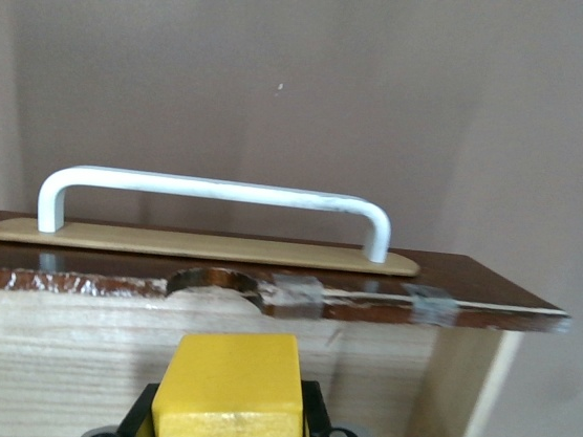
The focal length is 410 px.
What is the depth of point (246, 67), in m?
0.295
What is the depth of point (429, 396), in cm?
26.0
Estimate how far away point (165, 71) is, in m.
0.291
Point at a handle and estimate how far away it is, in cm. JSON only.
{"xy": [80, 175], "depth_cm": 17.3}
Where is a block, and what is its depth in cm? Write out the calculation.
Location: (229, 397)
Endpoints: (154, 418), (302, 418)
Size in the image = 302 - 154 = 148 px
Real size ≈ 4.7 cm
Distance = focal length · real size / size in the image = 410 · 4.7 / 148 = 13.0 cm
